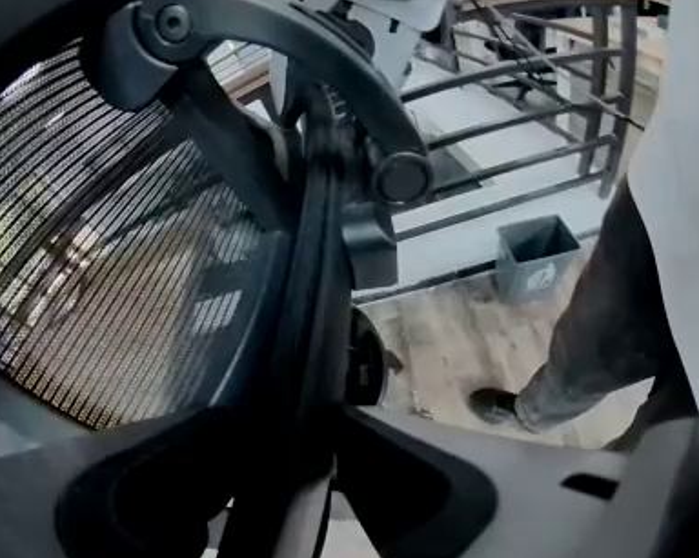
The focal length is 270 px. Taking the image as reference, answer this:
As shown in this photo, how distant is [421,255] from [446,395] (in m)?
0.57

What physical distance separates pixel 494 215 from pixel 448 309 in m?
0.43

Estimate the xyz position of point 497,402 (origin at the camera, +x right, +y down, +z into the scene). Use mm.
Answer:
(525, 414, 890)

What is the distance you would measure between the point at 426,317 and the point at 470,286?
23.9 cm

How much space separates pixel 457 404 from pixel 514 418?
19.7 centimetres

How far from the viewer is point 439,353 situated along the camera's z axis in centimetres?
106.1

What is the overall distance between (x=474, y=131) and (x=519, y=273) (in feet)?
1.59

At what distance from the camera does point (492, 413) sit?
34.44 inches

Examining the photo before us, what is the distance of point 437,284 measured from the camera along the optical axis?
1255 millimetres

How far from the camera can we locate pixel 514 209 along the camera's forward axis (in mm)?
1121

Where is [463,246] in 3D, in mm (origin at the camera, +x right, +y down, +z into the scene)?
(488, -138, 1183)

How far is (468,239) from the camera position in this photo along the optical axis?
1167mm

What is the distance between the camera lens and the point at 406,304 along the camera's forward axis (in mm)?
1235

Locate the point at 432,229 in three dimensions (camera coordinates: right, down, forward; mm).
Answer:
(346, -201, 1154)

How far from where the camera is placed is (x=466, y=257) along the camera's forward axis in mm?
1203

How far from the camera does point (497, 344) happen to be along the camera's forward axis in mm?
1017

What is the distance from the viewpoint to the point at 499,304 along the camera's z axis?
111.2cm
